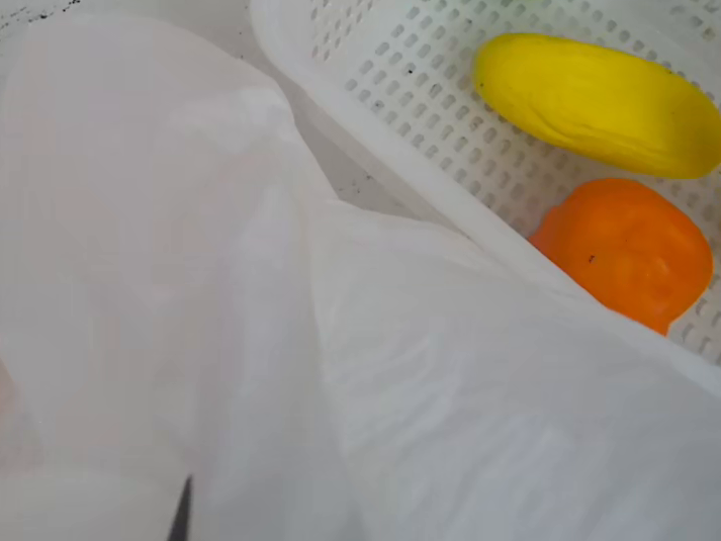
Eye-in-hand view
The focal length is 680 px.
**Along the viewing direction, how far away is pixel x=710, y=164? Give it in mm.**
384 millimetres

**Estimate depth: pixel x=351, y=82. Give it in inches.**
15.3 inches

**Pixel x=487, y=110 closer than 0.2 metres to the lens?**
no

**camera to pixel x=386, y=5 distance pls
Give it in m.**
0.398 metres

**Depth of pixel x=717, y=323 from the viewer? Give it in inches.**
16.5 inches

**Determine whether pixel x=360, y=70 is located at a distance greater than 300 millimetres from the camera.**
yes

